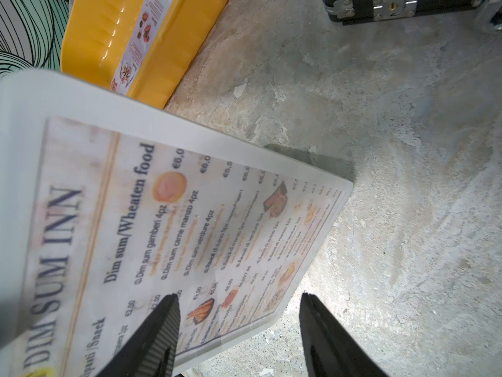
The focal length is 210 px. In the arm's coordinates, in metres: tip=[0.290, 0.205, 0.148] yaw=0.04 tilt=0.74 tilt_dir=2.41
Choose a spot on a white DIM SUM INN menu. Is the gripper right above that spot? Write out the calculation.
White DIM SUM INN menu: at (155, 219)
Spot straight below the gripper: (305, 251)
Error right in the picture ~ -0.025 m
Error up in the picture ~ 0.038 m
Picture right, in the arm's axes = (cos(yaw), sin(yaw)) = (cos(0.04), sin(0.04)) = (0.999, 0.040)
Picture up, in the arm's axes = (-sin(yaw), cos(yaw)) = (-0.040, 0.999)
Move = error right * picture right + error up * picture up = -0.025 * (0.999, 0.040) + 0.038 * (-0.040, 0.999) = (-0.026, 0.037) m
New position = tip + move = (0.290, 0.205) + (-0.026, 0.037) = (0.264, 0.242) m
Length of the move = sqrt((-0.026)**2 + 0.037**2) = 0.045 m
Lined up (within 0.02 m)? 0.045 >= 0.02, so no
